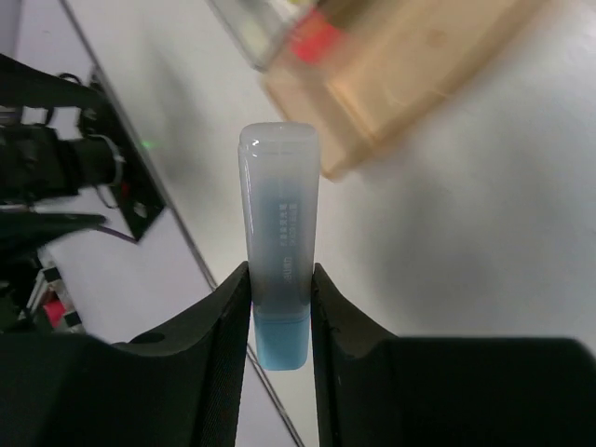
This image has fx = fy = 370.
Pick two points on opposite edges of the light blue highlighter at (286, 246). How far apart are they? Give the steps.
Actual size ≈ 2.3 cm
Edge pixels: (247, 246), (314, 246)
Size in pixels = 314 − 247 = 67 px
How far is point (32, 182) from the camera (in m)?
0.378
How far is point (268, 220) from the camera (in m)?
0.116
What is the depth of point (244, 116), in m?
0.329
